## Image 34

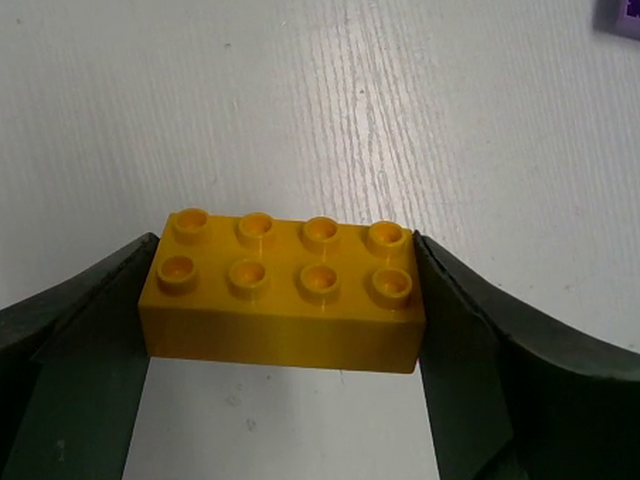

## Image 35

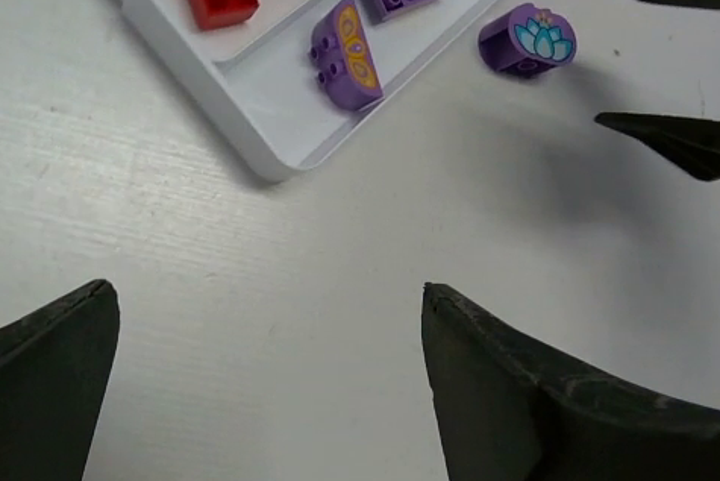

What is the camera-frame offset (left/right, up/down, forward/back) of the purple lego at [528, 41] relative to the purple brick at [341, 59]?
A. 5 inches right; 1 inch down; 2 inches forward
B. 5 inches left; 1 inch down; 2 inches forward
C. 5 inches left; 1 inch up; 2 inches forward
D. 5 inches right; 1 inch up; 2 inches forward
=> D
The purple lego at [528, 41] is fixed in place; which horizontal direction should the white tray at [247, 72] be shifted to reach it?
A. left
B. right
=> B
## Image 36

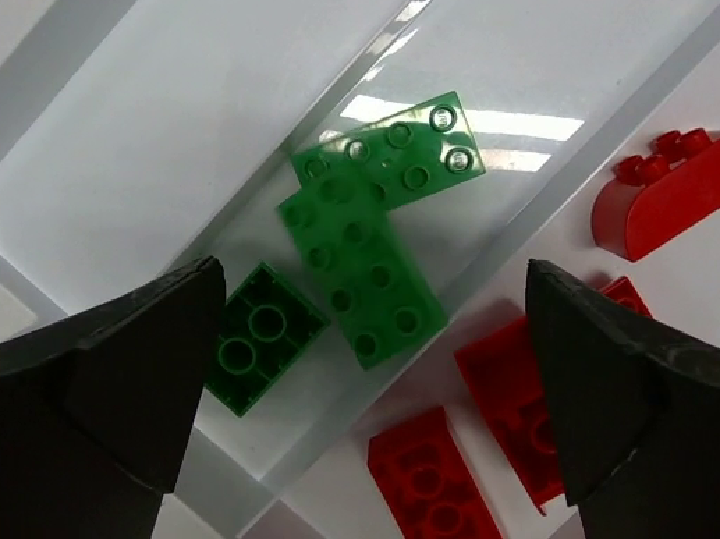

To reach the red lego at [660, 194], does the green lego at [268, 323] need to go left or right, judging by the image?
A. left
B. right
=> B
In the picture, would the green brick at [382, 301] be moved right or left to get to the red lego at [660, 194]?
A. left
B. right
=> B
